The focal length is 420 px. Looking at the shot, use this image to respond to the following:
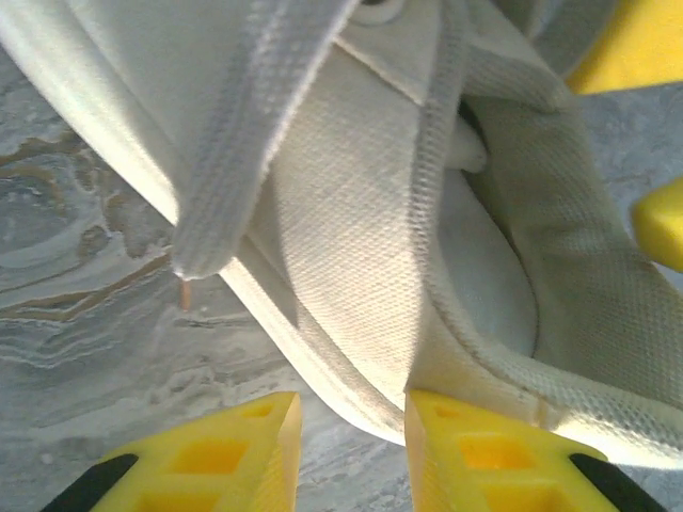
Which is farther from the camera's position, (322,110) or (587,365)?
(587,365)

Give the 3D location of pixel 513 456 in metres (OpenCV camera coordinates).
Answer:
(0.027, 0.033, 0.068)

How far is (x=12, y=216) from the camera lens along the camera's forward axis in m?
0.107

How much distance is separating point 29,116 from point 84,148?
15 mm

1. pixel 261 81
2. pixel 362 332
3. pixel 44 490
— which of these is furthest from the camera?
pixel 44 490

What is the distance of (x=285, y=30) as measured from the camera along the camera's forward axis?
0.061 m

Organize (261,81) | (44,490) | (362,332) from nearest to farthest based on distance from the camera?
(261,81)
(362,332)
(44,490)

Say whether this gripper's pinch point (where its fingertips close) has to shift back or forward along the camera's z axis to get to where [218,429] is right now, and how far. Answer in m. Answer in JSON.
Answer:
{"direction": "back", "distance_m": 0.021}

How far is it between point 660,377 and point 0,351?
0.151 m

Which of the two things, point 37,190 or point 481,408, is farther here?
point 37,190

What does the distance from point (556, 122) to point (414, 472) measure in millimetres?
76

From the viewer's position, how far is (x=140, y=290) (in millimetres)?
119

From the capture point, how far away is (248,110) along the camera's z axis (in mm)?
66

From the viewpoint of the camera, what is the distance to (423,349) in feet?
0.257

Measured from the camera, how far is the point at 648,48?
0.114 m

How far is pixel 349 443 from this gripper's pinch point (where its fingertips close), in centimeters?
5.6

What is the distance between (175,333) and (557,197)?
108mm

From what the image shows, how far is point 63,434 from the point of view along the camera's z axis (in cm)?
10.8

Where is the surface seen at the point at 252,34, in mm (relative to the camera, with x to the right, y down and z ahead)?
(-14, -34, 64)

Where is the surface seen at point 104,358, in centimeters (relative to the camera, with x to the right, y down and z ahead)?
(-6.6, 2.8, 11.4)

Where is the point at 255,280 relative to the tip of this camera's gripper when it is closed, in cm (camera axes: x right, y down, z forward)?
(-2.3, -2.9, 0.9)

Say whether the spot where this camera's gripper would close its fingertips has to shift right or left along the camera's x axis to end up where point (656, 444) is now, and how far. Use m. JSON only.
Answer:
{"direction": "right", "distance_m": 0.053}

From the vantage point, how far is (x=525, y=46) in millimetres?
75

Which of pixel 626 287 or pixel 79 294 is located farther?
pixel 79 294

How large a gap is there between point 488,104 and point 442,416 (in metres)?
0.066

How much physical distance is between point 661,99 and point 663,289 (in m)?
0.212

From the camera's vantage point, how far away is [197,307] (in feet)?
0.409
